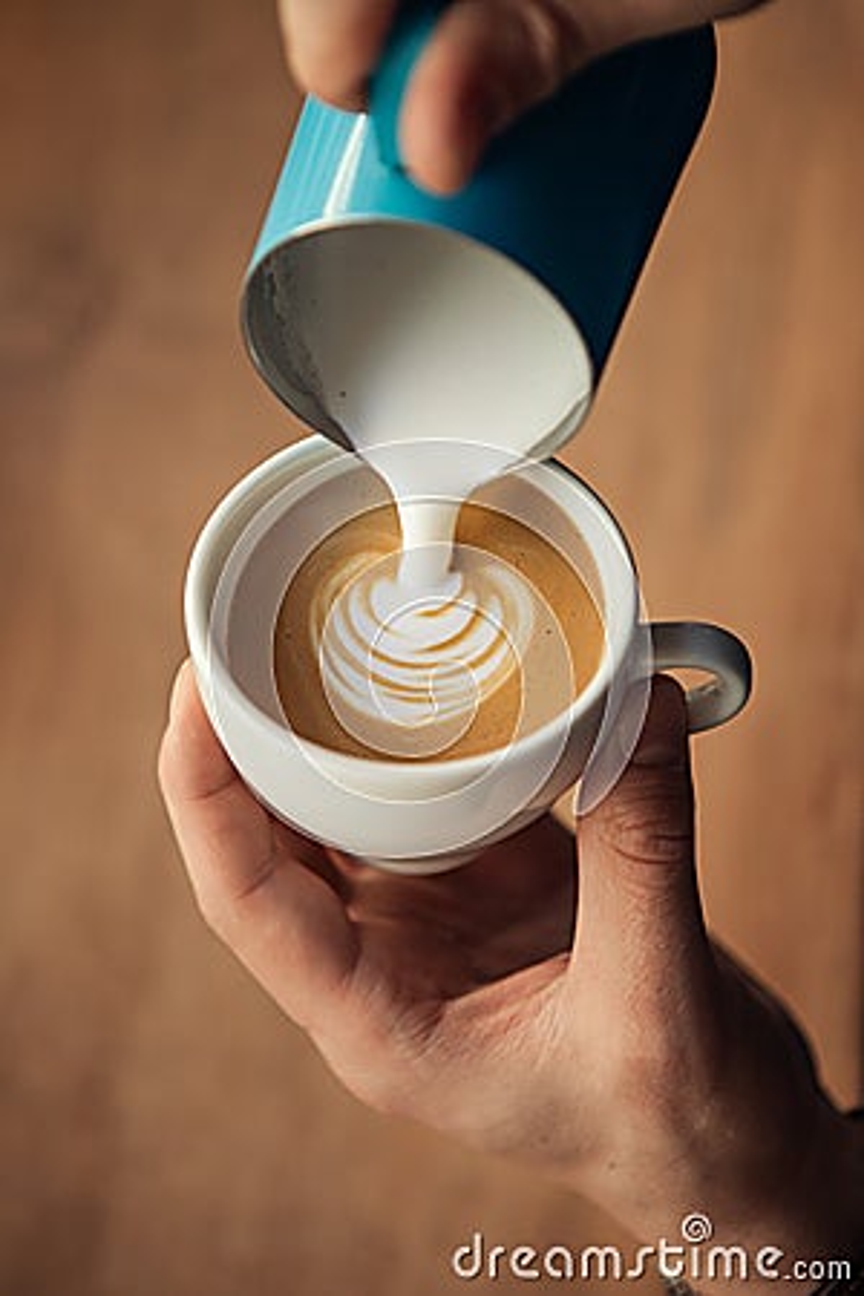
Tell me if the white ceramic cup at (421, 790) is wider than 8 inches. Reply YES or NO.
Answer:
NO
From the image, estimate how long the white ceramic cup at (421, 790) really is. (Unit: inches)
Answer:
That's around 4.5 inches.
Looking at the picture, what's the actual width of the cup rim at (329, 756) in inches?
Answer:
That'd be about 3.6 inches.
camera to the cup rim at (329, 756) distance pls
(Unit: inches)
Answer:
Maybe 25.4 inches.
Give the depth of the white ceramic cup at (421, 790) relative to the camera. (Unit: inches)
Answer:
Estimated at 25.6 inches.
